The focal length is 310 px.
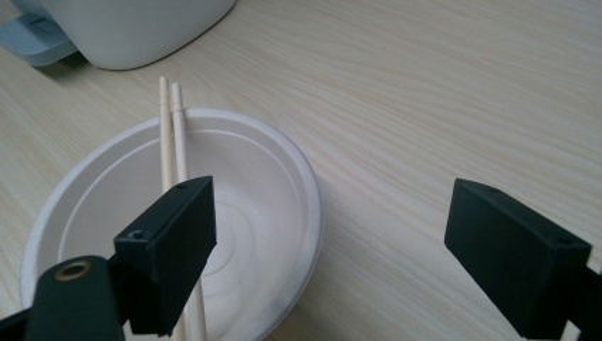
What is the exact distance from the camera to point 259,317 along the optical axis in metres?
0.118

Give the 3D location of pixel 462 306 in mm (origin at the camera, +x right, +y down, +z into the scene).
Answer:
(83, 70, 158)

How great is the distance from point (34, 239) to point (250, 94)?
0.541ft

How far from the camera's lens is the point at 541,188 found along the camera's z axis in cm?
19.5

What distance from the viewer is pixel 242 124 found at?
0.174 meters

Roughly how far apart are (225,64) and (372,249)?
199 mm

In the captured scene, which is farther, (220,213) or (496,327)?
(220,213)

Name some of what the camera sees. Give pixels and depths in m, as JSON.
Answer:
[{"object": "chopsticks", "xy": [173, 134], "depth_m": 0.168}, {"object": "bowl", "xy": [263, 213], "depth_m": 0.185}]

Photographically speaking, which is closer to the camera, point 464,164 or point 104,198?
point 104,198

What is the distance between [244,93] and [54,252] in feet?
0.536

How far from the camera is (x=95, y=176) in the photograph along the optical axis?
0.530 feet

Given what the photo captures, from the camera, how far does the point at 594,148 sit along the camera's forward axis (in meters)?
0.211

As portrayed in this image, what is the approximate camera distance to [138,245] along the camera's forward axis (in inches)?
2.50

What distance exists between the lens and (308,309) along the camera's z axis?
0.159 m

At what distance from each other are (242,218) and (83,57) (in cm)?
23.0

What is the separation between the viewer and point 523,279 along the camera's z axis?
0.224 ft

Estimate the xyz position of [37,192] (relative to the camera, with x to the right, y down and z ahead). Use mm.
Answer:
(-174, 15, 202)

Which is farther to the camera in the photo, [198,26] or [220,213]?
[198,26]
